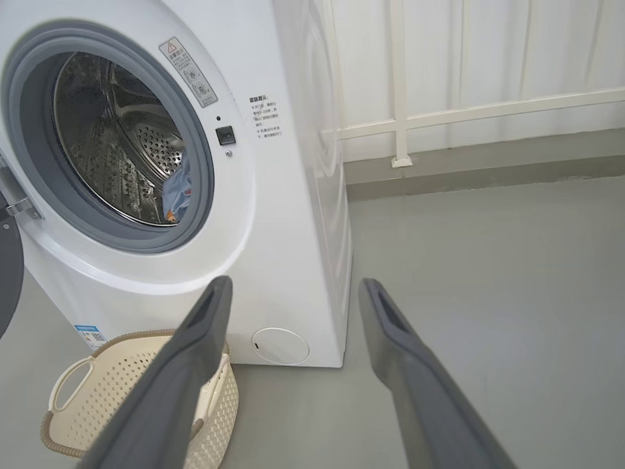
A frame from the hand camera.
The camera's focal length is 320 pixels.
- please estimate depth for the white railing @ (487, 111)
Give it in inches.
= 42.0
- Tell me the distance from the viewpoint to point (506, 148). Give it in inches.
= 45.5
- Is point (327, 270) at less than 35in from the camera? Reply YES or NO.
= YES
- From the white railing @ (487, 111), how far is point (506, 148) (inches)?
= 6.8
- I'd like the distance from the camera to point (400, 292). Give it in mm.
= 728
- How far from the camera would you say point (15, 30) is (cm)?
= 33.6
